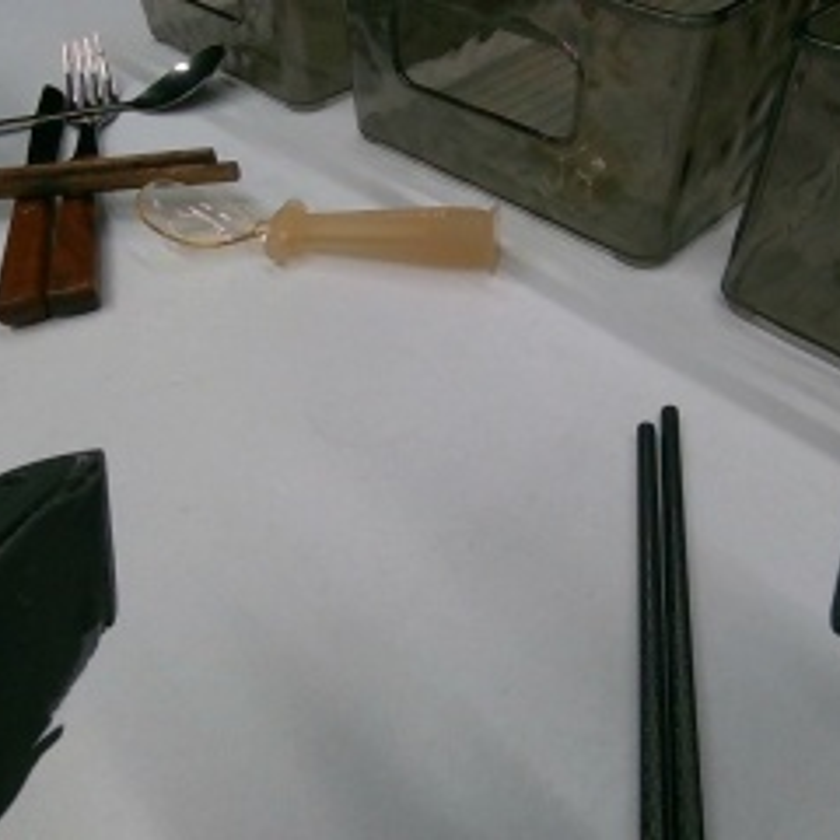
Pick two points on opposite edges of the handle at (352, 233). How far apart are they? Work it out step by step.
Actual size ≈ 7.8 cm
Opposite edges: (267, 230), (494, 239)
Size in pixels = sqrt((494 - 267)^2 + (239 - 230)^2) = 227 px
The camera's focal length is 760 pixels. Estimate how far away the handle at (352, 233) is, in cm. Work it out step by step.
Depth = focal length * actual size / size in pixels = 760 * 7.8 / 227 = 26.1 cm
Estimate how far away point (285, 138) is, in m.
0.325
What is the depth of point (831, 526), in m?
0.172
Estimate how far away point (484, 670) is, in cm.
15.6
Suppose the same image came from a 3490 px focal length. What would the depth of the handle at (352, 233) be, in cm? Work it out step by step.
Depth = focal length * actual size / size in pixels = 3490 * 7.8 / 227 = 119.9 cm
